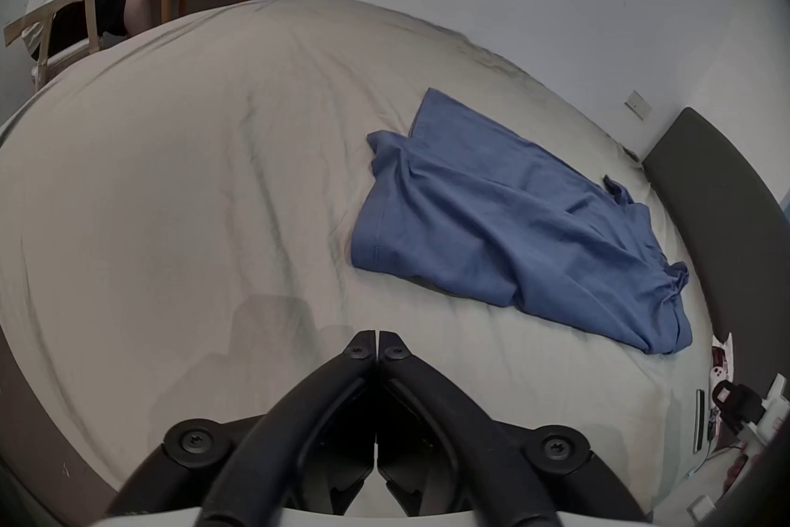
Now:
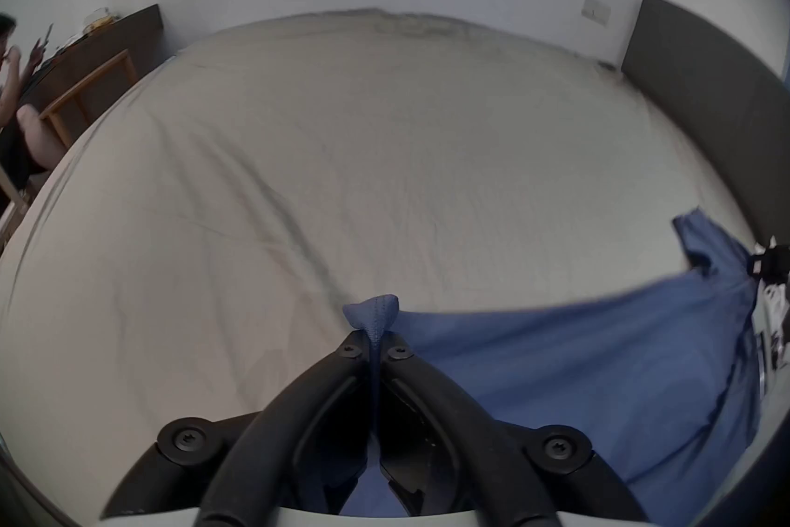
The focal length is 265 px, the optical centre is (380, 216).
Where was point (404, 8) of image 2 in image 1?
[483, 43]
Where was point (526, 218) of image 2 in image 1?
[534, 182]
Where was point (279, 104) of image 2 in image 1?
[390, 62]
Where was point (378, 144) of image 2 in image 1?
[454, 110]
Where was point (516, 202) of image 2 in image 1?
[529, 173]
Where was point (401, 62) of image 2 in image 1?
[473, 77]
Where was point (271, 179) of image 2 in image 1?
[387, 94]
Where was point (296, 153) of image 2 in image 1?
[403, 90]
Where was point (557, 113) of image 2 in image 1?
[572, 154]
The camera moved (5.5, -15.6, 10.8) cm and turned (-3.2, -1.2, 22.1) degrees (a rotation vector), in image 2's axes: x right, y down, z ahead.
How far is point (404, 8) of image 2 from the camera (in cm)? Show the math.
Match in image 1: (483, 43)
Lens distortion: too large to triangulate
Depth by eye: about 83.6 cm
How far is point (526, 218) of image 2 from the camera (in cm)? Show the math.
Match in image 1: (534, 182)
Lens distortion: too large to triangulate
Depth by eye: about 23.6 cm
